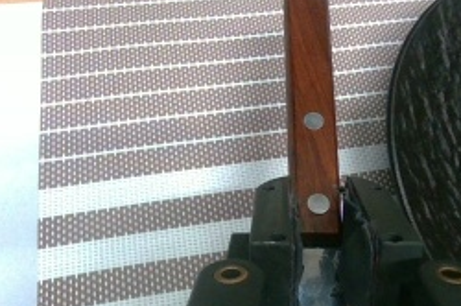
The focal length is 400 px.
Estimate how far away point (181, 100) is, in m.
0.17
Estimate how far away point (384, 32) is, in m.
0.19
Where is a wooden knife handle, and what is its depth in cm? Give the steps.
Location: (314, 174)
Opposite edges: (288, 119), (334, 117)
Size in pixels = sqrt((334 - 288)^2 + (119 - 117)^2) = 46 px
Real size: about 1.2 cm
Distance = focal length * real size / size in pixels = 400 * 1.2 / 46 = 10.4 cm
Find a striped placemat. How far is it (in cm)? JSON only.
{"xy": [161, 144], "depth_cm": 15.8}
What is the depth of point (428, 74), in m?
0.16
